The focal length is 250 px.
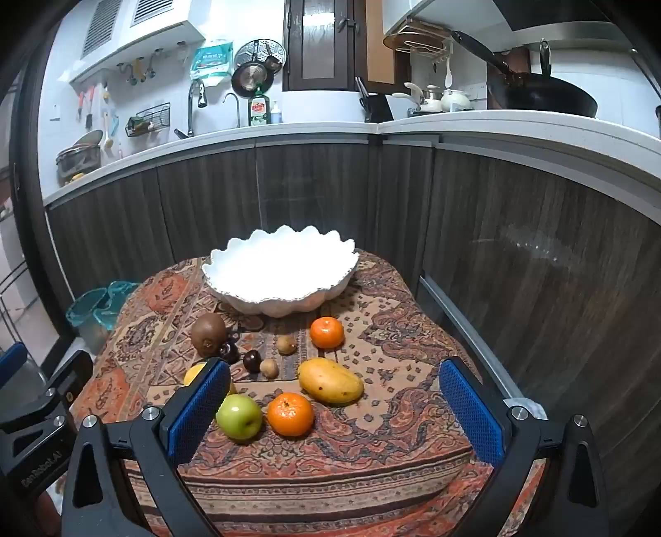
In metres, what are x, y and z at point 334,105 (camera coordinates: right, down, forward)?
(0.000, -0.976, 1.142)

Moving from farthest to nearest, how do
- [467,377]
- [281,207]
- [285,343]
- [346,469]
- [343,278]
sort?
[281,207] → [343,278] → [285,343] → [346,469] → [467,377]

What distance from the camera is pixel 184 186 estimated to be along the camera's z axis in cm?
77.4

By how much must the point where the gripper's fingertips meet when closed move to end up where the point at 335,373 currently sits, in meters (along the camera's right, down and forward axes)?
(0.000, 0.061, 0.138)

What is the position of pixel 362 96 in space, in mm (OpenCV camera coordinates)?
(150, -1005, 1093)

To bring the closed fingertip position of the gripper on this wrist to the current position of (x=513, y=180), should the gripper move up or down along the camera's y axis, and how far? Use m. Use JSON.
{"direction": "up", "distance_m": 0.189}

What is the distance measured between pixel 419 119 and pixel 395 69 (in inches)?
45.35

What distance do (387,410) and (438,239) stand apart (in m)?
0.412

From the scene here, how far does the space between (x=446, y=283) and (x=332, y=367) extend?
0.366m

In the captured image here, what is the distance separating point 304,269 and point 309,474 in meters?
0.396

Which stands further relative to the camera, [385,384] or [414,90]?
[414,90]

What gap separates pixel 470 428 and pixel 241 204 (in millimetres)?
936

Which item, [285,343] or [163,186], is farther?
[163,186]

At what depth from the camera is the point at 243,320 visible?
39.6 centimetres

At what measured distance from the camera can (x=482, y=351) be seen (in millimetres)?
399

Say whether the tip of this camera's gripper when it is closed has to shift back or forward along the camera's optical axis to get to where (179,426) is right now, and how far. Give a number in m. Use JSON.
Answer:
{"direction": "back", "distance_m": 0.070}

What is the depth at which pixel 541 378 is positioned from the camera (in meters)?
0.253

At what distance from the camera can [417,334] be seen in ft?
1.186

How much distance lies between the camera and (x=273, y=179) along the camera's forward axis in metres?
0.827

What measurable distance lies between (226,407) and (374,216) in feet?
2.862

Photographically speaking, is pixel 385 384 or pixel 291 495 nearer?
pixel 291 495

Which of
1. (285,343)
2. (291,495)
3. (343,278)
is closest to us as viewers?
(291,495)

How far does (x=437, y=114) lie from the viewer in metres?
0.407

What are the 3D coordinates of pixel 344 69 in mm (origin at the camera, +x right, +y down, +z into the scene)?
(56, -1228, 1070)

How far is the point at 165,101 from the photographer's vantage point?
94.2 cm

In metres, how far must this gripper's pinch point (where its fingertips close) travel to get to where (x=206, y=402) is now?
0.070

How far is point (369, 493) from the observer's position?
6.78 inches
